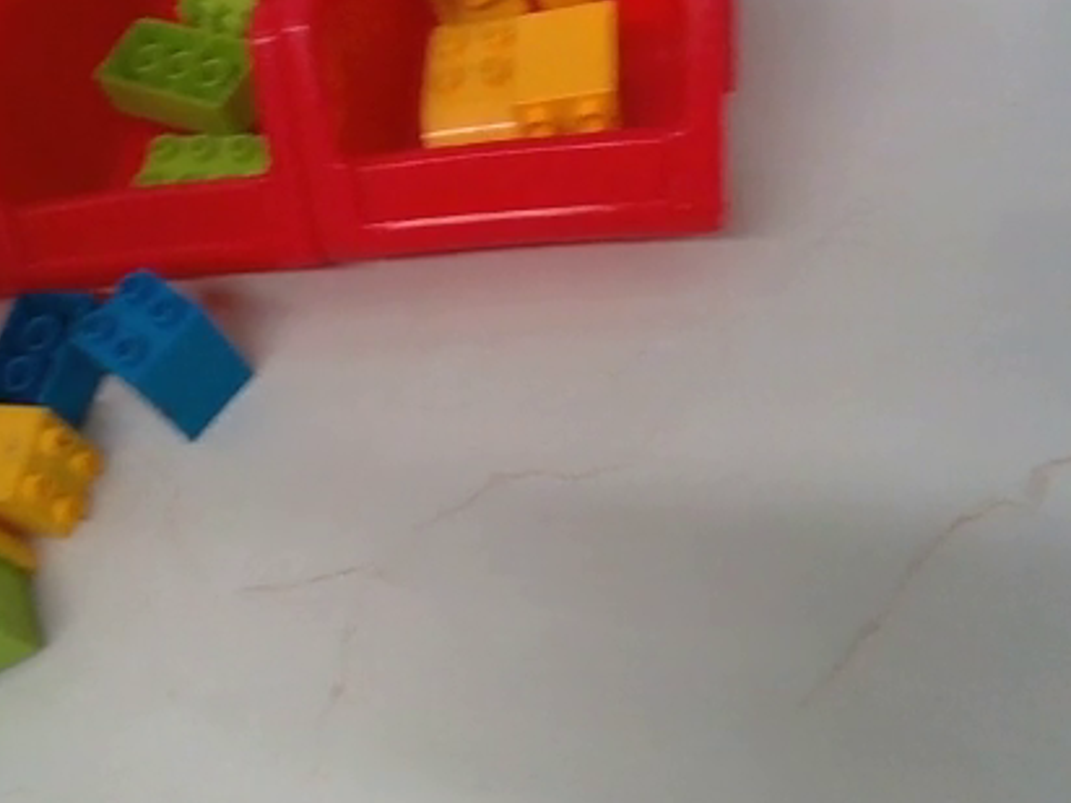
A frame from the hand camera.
When a scanner sweeps this picture from top to bottom, does it reach the blue brick seen at 154,339 later than the orange-yellow brick seen at 3,461? no
Is a left pan the correct fix for the blue brick seen at 154,339 being off-centre? yes
